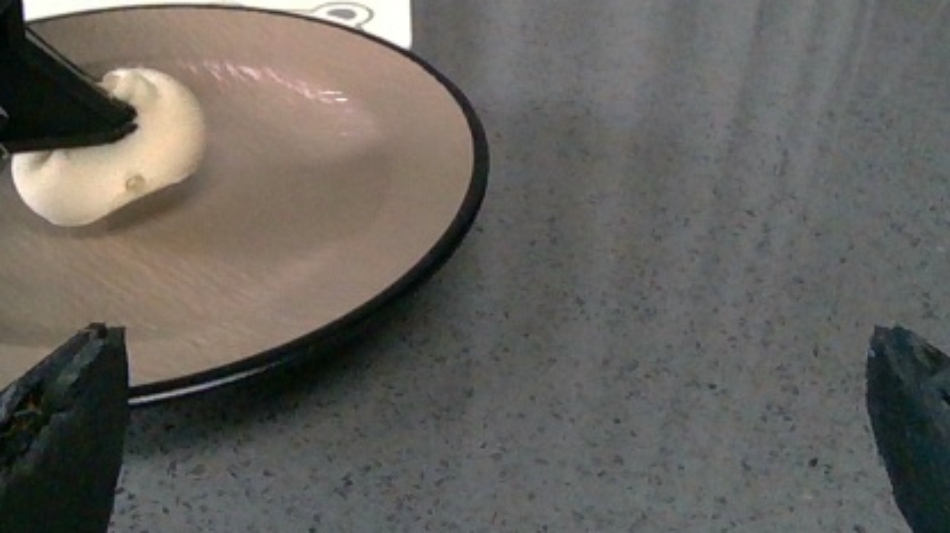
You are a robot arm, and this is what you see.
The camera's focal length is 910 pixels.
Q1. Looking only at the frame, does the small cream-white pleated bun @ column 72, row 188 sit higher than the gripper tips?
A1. Yes.

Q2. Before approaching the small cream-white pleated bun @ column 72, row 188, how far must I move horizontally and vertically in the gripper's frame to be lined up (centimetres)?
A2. Left: 11.1 centimetres, down: 8.2 centimetres.

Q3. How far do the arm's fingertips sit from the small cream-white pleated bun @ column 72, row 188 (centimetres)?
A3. 21.3 centimetres.

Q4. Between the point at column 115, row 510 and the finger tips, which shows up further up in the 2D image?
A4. The finger tips.

